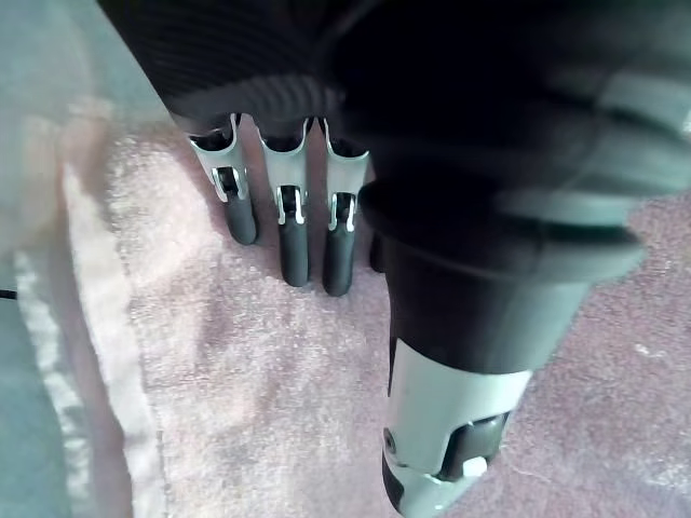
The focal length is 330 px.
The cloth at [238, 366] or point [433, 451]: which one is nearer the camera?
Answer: Point [433, 451] sits closer.
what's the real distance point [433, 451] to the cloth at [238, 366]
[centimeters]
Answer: ~10.3 cm
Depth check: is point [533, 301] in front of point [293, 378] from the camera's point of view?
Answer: Yes
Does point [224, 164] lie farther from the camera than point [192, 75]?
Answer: Yes
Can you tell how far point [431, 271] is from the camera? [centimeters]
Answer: Approximately 6.5 cm.
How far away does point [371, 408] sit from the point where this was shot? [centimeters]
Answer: Approximately 16.8 cm.
